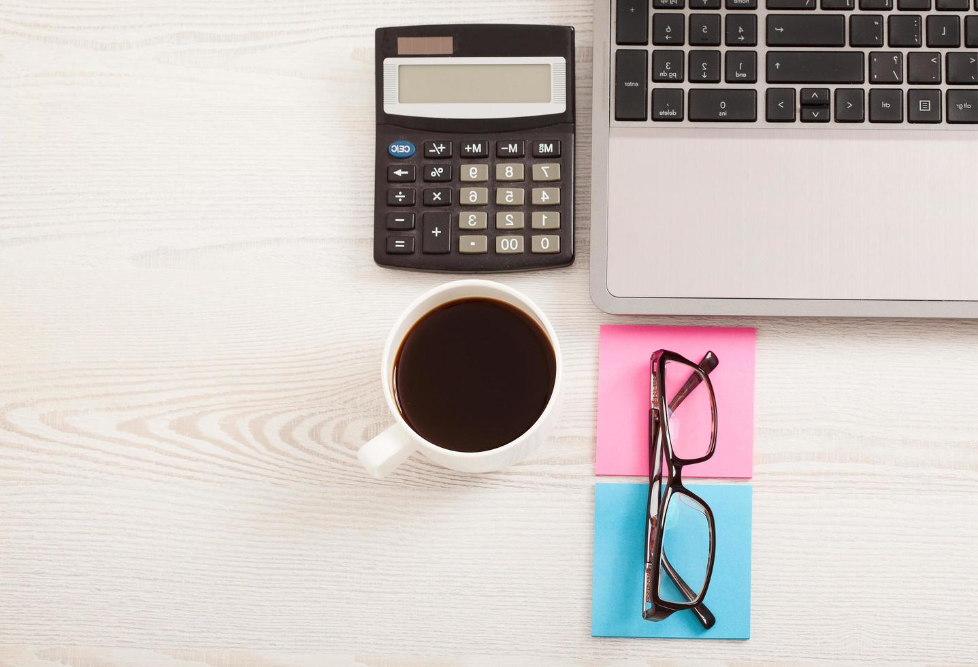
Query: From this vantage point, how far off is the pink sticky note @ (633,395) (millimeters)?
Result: 467 mm
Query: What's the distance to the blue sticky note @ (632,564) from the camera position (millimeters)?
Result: 462 mm
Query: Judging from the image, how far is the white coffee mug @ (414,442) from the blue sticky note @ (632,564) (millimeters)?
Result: 140 mm
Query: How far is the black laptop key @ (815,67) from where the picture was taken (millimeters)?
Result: 445 mm
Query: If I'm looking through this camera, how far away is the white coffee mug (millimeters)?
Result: 399 mm
